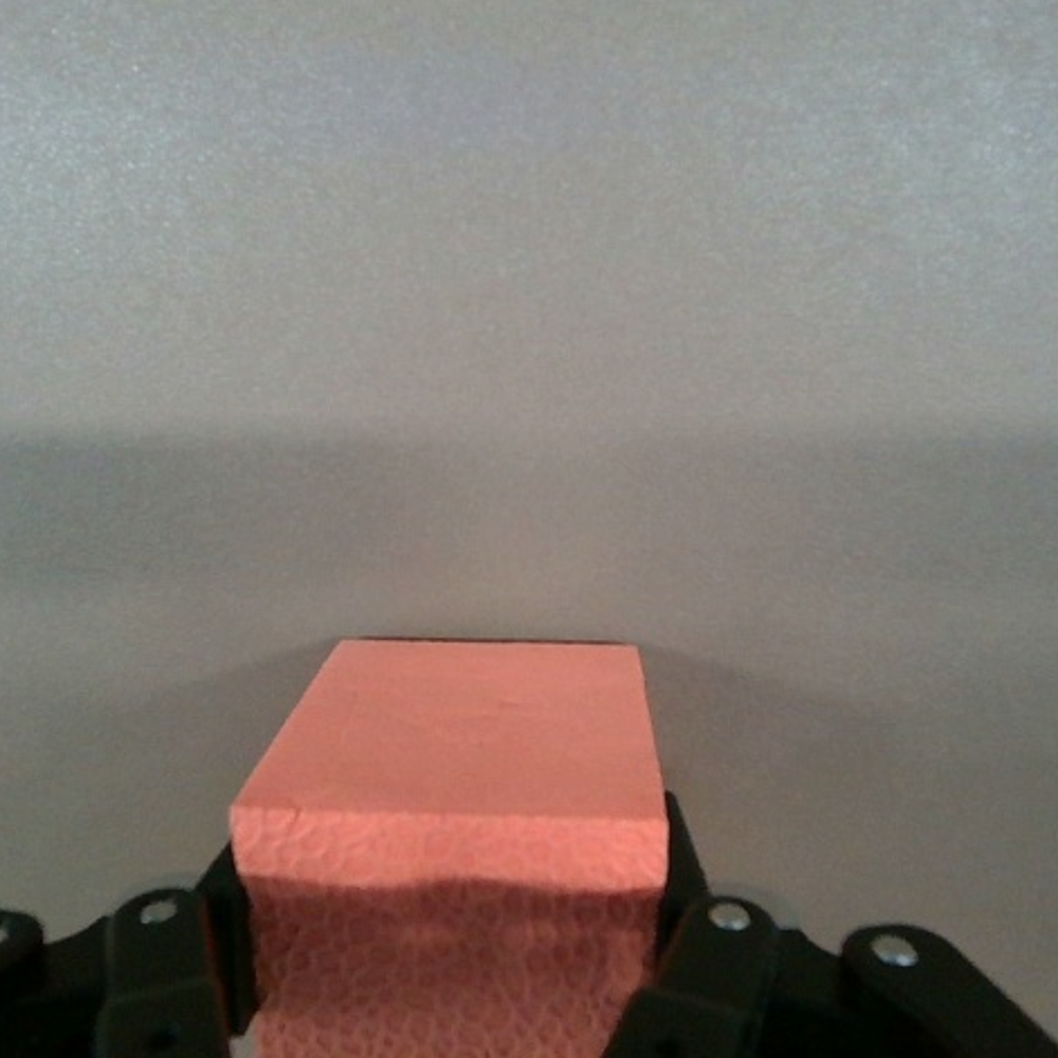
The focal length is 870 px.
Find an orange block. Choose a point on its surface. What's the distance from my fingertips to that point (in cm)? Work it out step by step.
Where the fingertips would meet: at (471, 857), depth ≈ 16.4 cm
Orange block: at (452, 832), depth ≈ 11.6 cm
Forward = object depth - fingertip depth = 11.6 - 16.4 = -4.8 cm
Right of the fingertips ≈ 0.0 cm
Down from the fingertips ≈ -2.2 cm
Total distance = sqrt(forward^2 + right^2 + down^2) = sqrt((-4.8)^2 + 0.0^2 + (-2.2)^2) = 5.3 cm
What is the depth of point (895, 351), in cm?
15.9
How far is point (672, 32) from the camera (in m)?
0.148
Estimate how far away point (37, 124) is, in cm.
15.7
